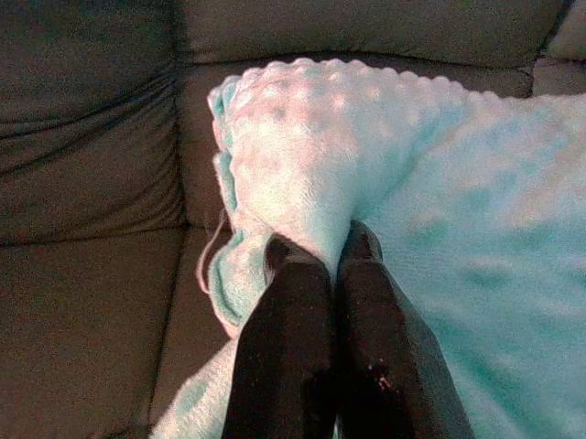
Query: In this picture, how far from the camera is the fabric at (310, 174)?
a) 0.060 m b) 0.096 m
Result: b)
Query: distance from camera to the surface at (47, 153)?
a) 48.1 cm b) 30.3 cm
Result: a)
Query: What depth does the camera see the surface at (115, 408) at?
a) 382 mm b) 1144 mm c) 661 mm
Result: a)
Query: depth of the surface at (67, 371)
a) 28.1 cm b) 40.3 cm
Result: b)
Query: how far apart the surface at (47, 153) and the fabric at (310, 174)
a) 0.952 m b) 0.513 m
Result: b)
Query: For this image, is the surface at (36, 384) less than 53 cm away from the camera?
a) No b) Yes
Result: b)
